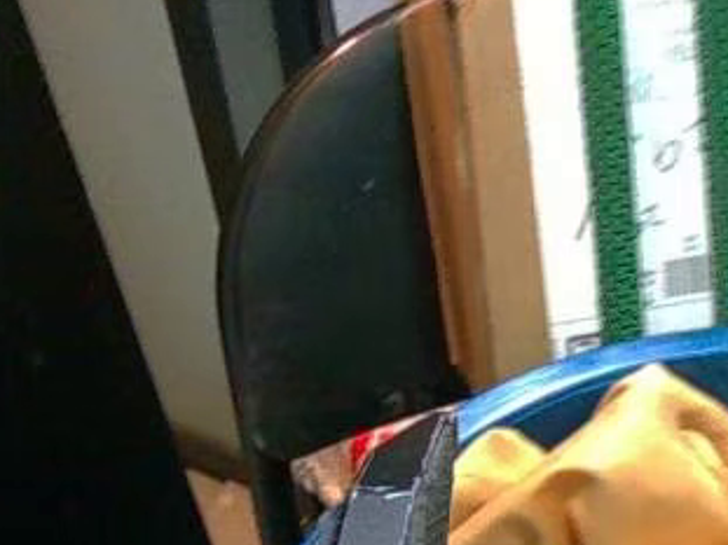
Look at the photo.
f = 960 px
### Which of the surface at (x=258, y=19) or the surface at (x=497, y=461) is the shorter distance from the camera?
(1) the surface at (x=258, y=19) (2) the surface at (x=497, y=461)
2

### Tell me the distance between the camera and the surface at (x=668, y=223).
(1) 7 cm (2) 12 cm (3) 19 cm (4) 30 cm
4

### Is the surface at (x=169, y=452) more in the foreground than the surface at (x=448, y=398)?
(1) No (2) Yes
2

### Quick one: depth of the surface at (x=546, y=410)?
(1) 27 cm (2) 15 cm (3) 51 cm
1

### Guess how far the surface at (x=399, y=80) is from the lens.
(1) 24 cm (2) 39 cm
2

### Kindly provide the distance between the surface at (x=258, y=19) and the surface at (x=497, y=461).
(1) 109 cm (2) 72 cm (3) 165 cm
2

